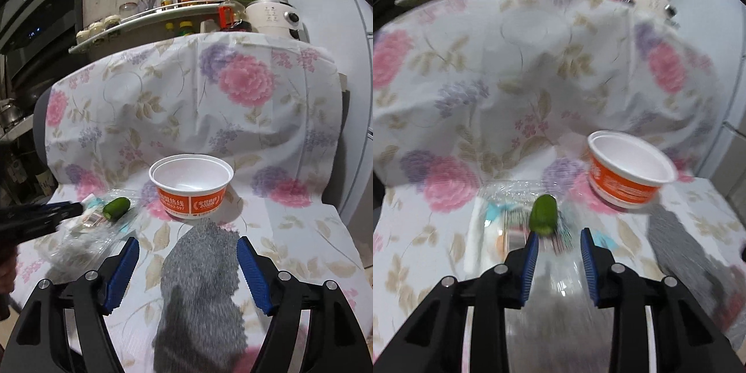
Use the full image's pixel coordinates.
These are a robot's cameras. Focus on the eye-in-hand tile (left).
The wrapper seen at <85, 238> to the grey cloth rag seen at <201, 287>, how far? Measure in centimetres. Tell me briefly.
Just about 23 cm.
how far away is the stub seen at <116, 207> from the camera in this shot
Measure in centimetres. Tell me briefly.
Approximately 31 cm.
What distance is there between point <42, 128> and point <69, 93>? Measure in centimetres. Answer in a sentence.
That's roughly 15 cm.
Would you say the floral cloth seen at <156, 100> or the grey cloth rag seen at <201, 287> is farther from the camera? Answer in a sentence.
It's the floral cloth.
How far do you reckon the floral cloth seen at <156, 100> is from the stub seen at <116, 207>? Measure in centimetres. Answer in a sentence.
I'd say 22 cm.
